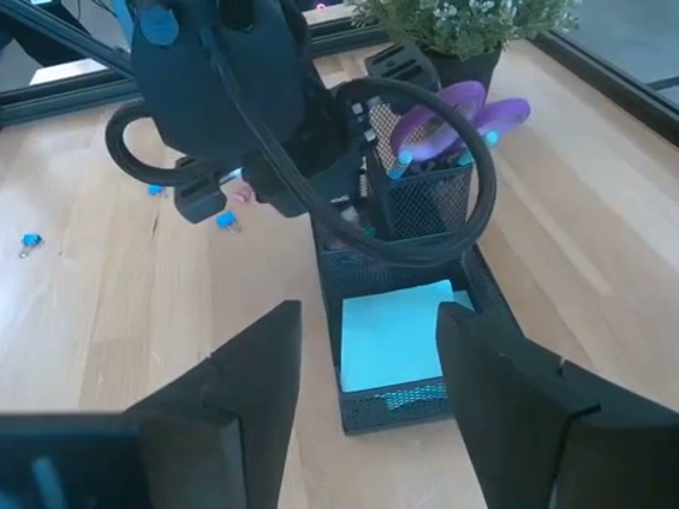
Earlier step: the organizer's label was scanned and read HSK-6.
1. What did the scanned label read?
The scanned label read HSK-6.
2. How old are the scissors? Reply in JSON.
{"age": null, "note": "can't tell from the photo"}
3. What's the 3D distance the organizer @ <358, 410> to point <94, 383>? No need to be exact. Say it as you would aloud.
nineteen centimetres
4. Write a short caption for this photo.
A robot's gripper reaches toward a black mesh desk organizer while another robot arm hovers nearby.
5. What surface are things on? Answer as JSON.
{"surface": "light wooden tabletop"}
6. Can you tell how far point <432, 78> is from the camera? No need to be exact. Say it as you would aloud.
twenty-seven centimetres
